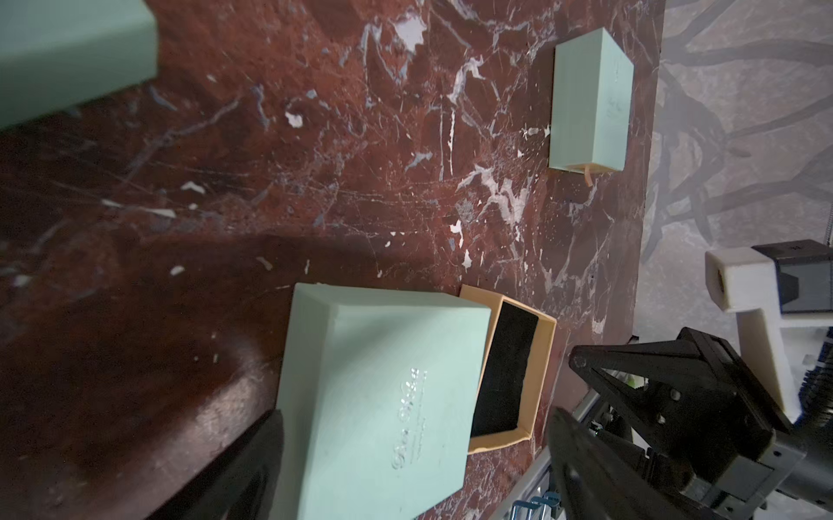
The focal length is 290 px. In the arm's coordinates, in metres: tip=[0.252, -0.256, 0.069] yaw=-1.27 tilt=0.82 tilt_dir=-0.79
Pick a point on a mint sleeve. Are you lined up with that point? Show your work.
Mint sleeve: at (383, 396)
Going straight down, the gripper lands at: (377, 396)
Error right in the picture ≈ 0.003 m
Error up in the picture ≈ -0.001 m
Picture right, in the arm's axes = (cos(yaw), sin(yaw)) = (cos(-1.27), sin(-1.27)) = (0.296, -0.955)
Picture up, in the arm's axes = (-sin(yaw), cos(yaw)) = (0.955, 0.296)
Move = error right × picture right + error up × picture up = 0.003 × (0.296, -0.955) + (-0.001) × (0.955, 0.296) = (0.000, -0.003) m
Goal = tip + move = (0.252, -0.256) + (0.000, -0.003) = (0.252, -0.259) m
Distance to move = √(0.000² + (-0.003)²) = 0.003 m
Lined up (within 0.02 m)? 0.003 < 0.02, so yes
